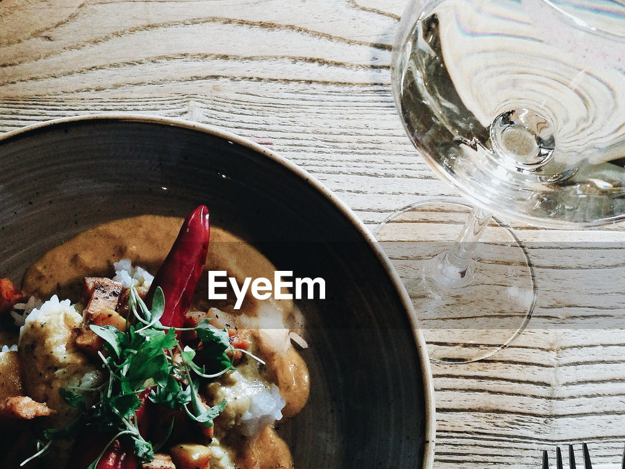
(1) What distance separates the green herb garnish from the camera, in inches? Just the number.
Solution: 15.6
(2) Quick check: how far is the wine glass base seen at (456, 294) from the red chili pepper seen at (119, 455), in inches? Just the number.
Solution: 6.5
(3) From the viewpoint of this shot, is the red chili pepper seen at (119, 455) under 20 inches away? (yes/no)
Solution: Yes
